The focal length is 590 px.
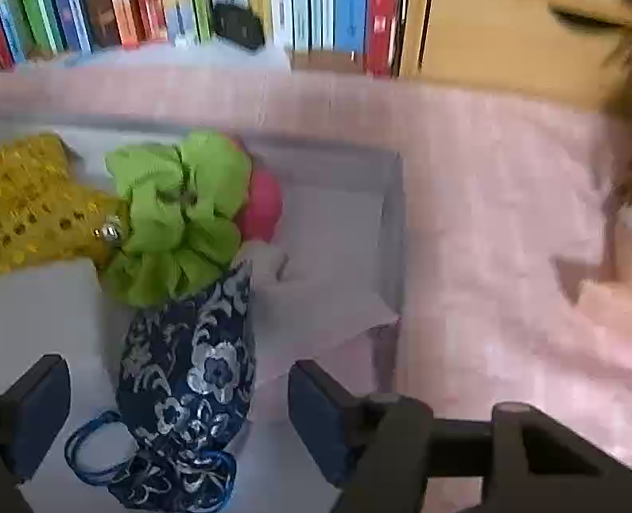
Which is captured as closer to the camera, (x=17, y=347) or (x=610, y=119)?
(x=17, y=347)

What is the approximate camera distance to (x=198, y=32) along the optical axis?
1.362 feet

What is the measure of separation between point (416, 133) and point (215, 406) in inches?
8.89

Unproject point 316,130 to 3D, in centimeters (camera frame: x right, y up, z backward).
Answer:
(0.2, 7.7, -35.9)

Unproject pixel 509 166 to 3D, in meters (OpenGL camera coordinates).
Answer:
(0.120, 0.053, -0.347)

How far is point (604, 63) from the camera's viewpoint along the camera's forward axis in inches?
14.14

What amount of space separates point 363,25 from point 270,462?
309mm

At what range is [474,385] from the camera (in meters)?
0.264

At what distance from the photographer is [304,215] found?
0.310 meters

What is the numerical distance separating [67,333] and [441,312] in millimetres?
173

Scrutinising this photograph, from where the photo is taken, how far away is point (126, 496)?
0.204 m

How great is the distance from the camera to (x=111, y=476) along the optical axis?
0.219m

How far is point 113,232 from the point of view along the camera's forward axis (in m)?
0.258

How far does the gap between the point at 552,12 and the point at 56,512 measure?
390 millimetres

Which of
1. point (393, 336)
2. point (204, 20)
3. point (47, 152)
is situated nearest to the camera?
point (393, 336)

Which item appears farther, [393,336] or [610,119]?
[610,119]

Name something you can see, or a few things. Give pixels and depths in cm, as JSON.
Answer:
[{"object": "green scrunchie", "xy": [180, 221], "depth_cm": 25.5}, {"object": "pink-covered counter", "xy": [494, 213], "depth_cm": 32.4}, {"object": "grey tray", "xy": [391, 229], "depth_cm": 28.7}, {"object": "blue flowered pouch", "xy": [192, 364], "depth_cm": 20.4}]

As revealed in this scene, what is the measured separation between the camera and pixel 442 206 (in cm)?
32.6
